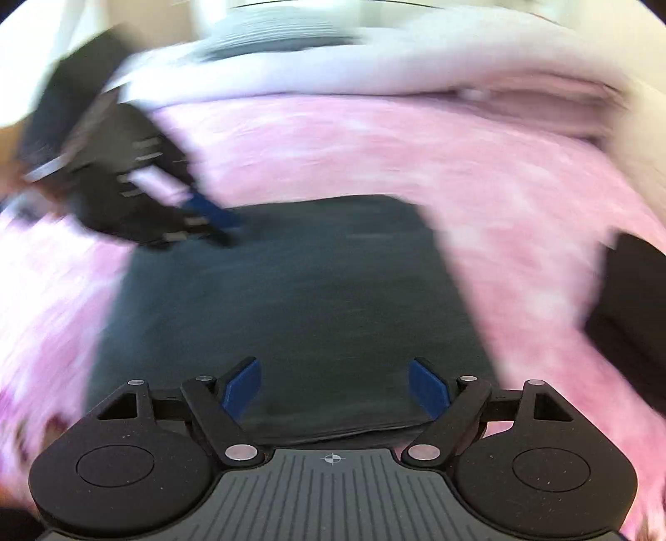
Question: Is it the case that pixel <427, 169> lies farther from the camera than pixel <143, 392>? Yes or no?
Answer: Yes

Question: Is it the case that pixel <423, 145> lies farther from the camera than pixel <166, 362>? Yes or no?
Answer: Yes

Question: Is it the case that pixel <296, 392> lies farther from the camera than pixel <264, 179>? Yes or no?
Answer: No

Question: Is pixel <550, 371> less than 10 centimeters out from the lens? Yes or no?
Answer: No

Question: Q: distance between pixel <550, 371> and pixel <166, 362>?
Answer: 34.2 centimeters

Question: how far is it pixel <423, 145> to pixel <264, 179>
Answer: 27.2 centimeters

